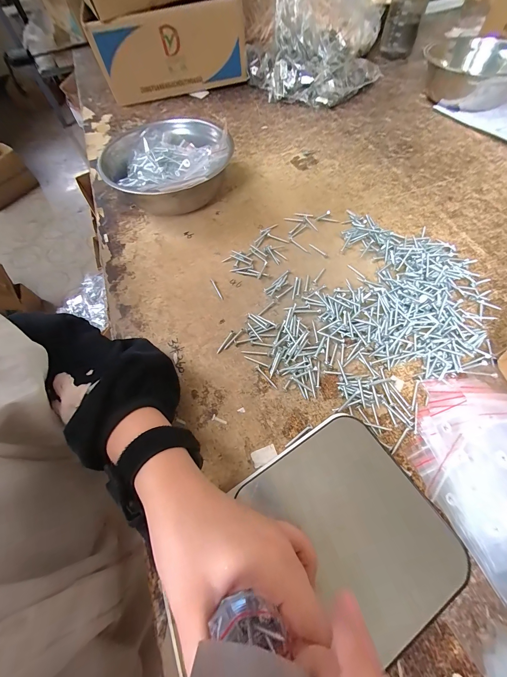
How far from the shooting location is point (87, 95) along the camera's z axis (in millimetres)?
635

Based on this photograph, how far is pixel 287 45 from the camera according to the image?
0.556 m

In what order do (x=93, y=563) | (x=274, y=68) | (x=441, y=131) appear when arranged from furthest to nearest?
(x=274, y=68) > (x=441, y=131) > (x=93, y=563)

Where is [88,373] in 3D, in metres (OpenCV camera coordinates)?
(-0.148, 0.031, 0.240)

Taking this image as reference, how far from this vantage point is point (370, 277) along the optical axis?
0.361 m

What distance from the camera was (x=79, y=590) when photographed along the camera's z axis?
0.205 m

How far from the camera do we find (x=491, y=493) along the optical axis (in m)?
0.238

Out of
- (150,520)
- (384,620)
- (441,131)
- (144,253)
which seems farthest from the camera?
(441,131)

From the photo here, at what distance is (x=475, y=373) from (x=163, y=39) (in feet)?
2.730

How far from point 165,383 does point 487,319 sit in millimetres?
375

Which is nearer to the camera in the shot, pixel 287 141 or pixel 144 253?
pixel 144 253

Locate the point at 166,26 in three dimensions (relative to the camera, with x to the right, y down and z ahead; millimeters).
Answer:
(-174, -626, 537)

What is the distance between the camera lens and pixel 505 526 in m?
0.228

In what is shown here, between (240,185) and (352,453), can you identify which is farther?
(240,185)

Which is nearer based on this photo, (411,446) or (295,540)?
(295,540)

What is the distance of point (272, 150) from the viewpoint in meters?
0.517

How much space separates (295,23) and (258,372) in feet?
2.321

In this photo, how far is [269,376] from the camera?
30.4 centimetres

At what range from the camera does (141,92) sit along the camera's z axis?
596 mm

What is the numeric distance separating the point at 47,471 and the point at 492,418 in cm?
42.6

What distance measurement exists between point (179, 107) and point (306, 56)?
290 millimetres

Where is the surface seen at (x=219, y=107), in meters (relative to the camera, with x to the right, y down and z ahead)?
(-0.076, -0.517, 0.600)

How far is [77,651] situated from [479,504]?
1.127 ft
